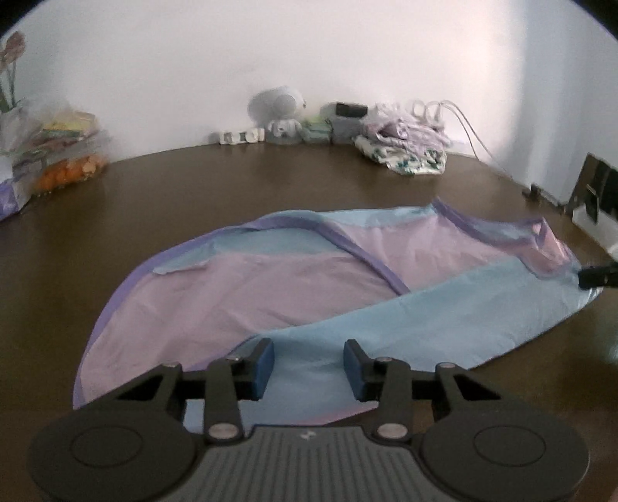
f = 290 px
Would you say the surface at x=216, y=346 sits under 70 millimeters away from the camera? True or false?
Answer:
false
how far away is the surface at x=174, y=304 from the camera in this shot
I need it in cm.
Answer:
19.6 centimeters
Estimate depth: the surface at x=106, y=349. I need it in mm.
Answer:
159 millimeters
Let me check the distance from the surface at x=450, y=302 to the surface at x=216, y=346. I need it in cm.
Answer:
17.7 centimeters
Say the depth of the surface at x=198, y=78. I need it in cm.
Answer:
49.6 centimeters
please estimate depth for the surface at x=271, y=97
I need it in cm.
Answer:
53.1 centimeters
